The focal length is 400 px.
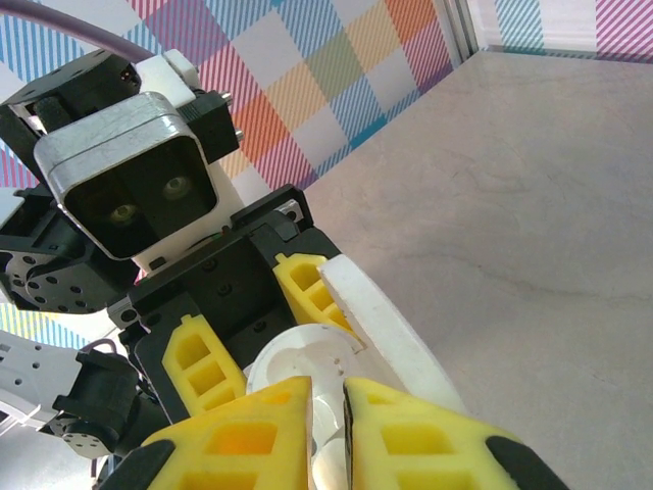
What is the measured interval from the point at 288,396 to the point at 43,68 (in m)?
0.635

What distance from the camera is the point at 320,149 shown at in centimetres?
75.3

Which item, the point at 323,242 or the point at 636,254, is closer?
the point at 323,242

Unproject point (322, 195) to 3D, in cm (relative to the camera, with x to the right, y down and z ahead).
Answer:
(0.2, -8.5, 66.8)

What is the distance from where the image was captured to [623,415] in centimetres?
28.5

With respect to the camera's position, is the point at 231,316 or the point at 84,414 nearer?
the point at 231,316

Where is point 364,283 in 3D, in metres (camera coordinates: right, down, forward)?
(0.010, 0.009, 0.095)

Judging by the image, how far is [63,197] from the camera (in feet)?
0.349

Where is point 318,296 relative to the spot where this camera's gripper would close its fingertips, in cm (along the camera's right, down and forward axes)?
(-0.3, -1.7, 5.1)

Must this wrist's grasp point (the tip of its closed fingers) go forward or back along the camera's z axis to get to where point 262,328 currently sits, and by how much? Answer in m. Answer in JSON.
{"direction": "forward", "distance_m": 0.080}

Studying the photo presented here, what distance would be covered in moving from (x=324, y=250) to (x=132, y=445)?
391 mm

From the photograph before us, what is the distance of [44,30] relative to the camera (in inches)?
20.12

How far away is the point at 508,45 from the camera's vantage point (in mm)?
693

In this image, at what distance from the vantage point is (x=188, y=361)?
0.135 m

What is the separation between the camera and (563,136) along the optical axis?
491 millimetres

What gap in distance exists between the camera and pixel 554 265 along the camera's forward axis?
0.386m

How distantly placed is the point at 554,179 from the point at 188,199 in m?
0.451

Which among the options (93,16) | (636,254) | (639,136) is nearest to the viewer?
(636,254)

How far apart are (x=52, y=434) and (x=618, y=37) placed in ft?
2.681

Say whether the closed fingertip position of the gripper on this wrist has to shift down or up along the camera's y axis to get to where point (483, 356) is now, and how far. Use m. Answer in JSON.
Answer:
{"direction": "down", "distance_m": 0.065}

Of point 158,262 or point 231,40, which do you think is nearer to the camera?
point 158,262

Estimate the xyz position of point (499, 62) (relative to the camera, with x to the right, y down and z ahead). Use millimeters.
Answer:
(300, -310, 672)

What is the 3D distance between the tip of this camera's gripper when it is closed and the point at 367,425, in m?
0.027

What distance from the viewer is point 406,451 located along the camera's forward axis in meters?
0.071

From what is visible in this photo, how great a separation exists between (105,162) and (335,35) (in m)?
0.660

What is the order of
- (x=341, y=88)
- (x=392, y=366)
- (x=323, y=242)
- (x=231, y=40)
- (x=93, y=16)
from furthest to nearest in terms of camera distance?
(x=341, y=88)
(x=231, y=40)
(x=93, y=16)
(x=323, y=242)
(x=392, y=366)

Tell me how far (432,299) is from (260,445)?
383mm
